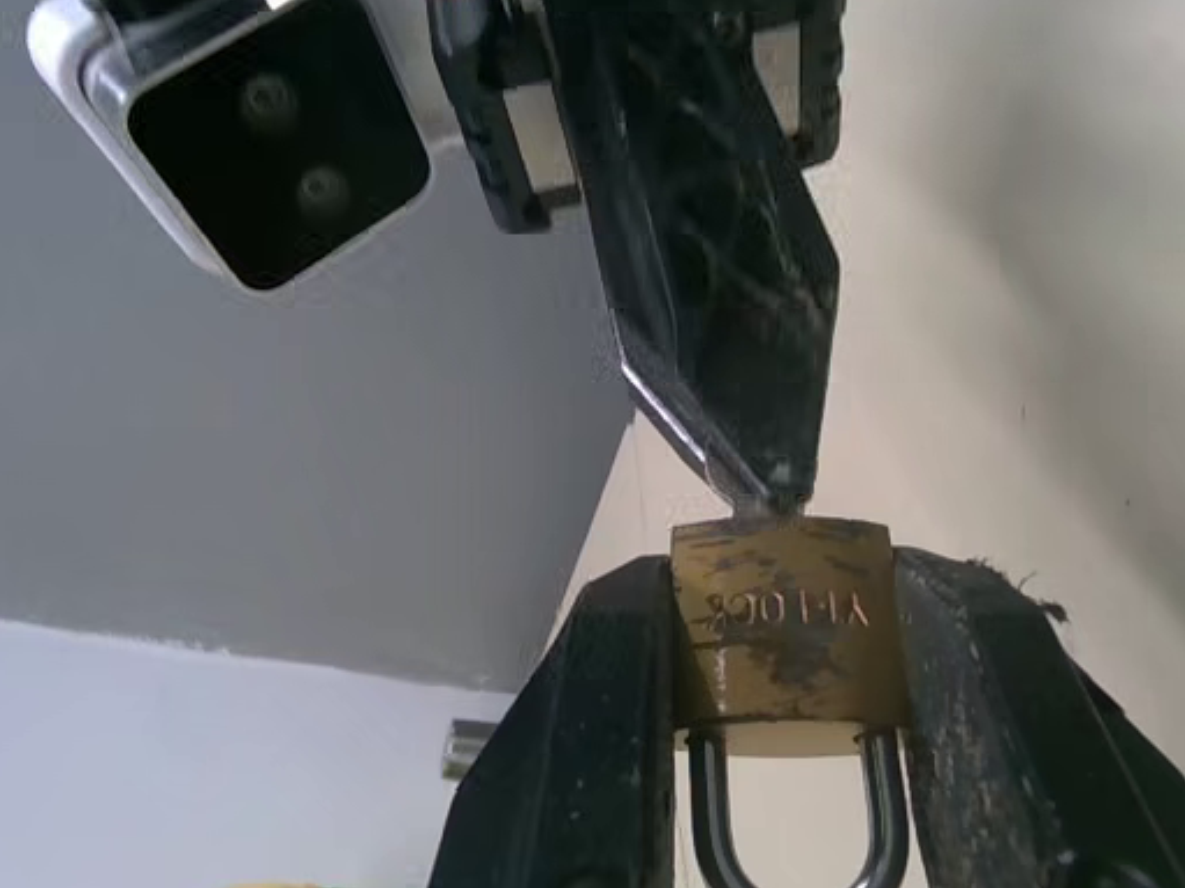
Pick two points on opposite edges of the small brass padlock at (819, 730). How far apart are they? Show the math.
True span ≈ 2.0 cm
Opposite edges: (687, 732), (896, 729)
Span in pixels = √((896 - 687)² + (732 - 729)²) = 209 px
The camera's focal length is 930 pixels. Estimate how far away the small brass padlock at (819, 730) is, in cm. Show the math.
Distance = focal length × true span / span in pixels = 930 × 2.0 / 209 = 8.9 cm
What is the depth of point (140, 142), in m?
0.13
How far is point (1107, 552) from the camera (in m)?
0.18
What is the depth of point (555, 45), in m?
0.12
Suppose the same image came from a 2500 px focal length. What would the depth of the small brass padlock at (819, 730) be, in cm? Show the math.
Distance = focal length × true span / span in pixels = 2500 × 2.0 / 209 = 23.9 cm
